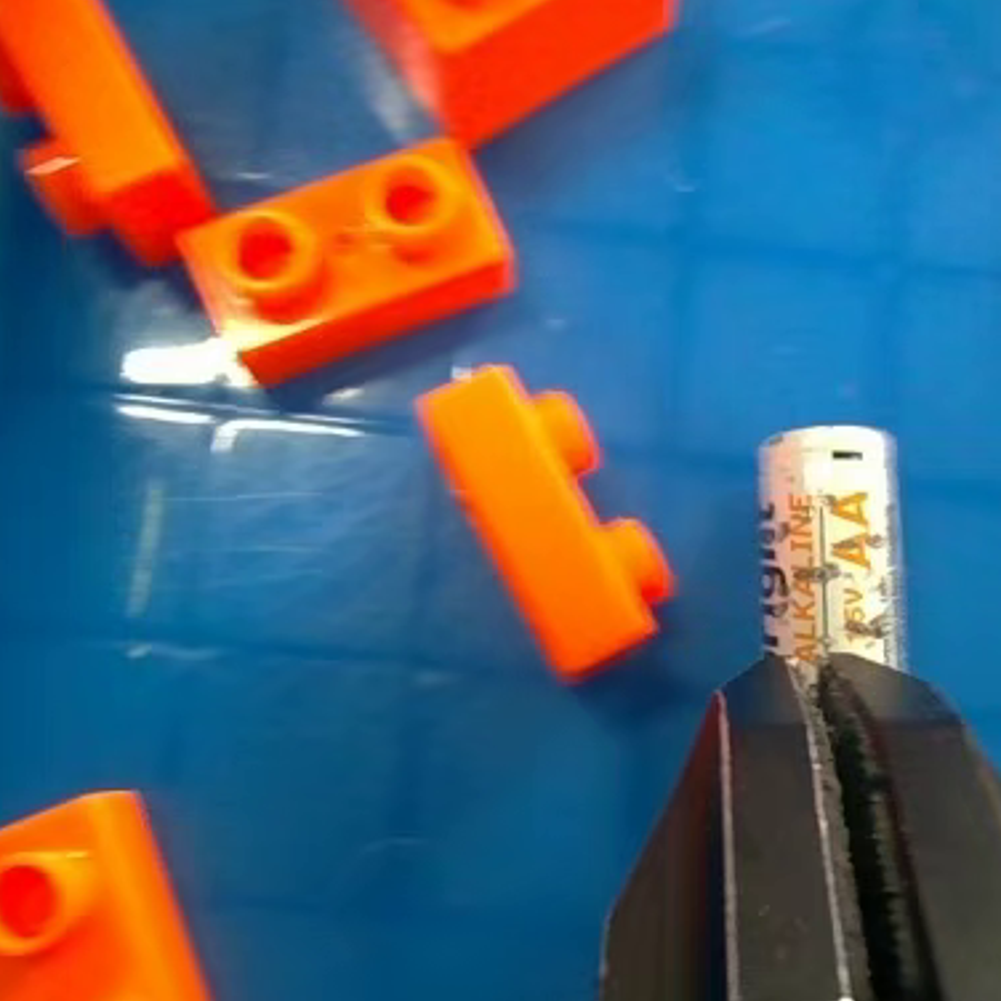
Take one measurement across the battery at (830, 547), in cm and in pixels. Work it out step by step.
True span ≈ 1.3 cm
Opposite edges: (763, 550), (896, 545)
Span in pixels = sqrt((896 - 763)^2 + (550 - 545)^2) = 133 px
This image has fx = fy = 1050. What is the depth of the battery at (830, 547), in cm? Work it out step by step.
Distance from the camera = focal length * true span / span in pixels = 1050 * 1.3 / 133 = 10.3 cm
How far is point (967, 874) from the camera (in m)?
0.066
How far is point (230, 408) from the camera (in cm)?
11.7
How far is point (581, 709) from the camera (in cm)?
11.6
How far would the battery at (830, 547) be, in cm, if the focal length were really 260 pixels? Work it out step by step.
Distance from the camera = focal length * true span / span in pixels = 260 * 1.3 / 133 = 2.5 cm
